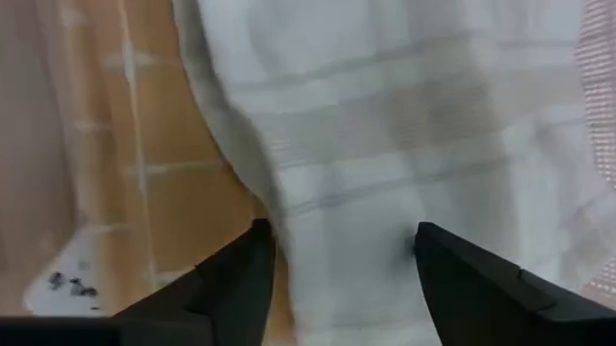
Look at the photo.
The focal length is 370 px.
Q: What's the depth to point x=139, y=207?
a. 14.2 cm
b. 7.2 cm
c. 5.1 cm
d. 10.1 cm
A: d
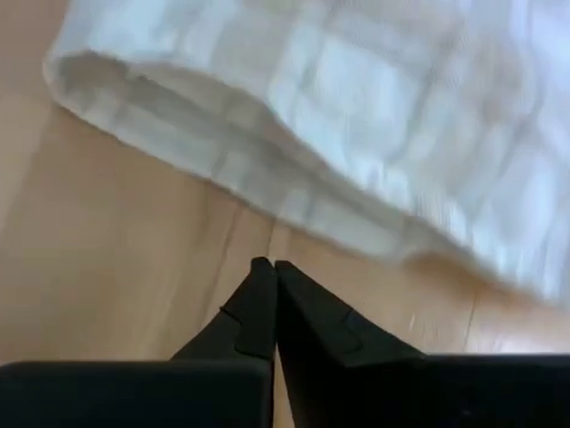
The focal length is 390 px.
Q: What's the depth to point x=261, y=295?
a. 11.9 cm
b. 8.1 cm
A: b
